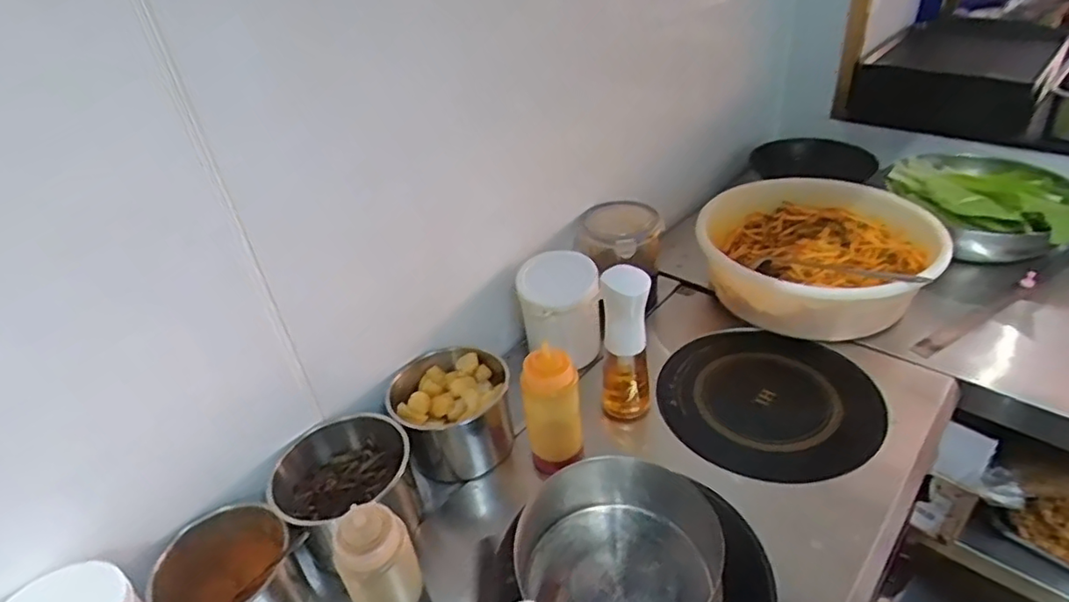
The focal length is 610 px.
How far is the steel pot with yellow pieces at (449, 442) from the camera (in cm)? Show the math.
Edge pixels: (452, 346), (452, 483)
Physical span ≈ 18.8 cm
Span in the image = 483 - 346 = 137 px
Distance from the camera = focal length · physical span / span in the image = 610 · 18.8 / 137 = 83.7 cm
